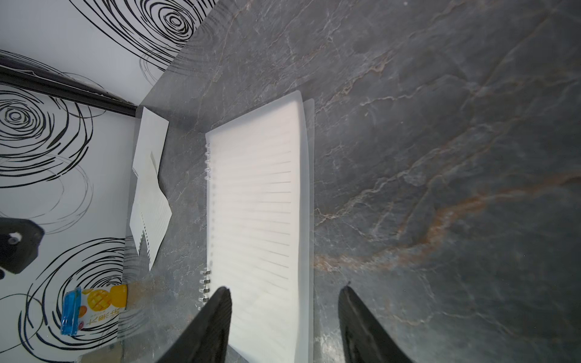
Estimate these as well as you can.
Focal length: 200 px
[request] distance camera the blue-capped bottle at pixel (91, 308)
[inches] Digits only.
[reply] 18.8
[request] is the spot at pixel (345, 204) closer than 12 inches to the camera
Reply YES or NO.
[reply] YES
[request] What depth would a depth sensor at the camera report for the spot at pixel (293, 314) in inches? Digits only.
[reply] 6.3
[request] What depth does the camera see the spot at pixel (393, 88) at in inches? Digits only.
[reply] 4.9
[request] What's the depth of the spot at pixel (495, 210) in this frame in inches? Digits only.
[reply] 3.6
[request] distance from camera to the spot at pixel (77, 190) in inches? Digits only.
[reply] 23.4
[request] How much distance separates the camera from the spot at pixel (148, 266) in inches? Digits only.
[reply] 17.0
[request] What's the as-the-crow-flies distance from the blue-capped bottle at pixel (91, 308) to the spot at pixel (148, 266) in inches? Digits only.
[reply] 8.1
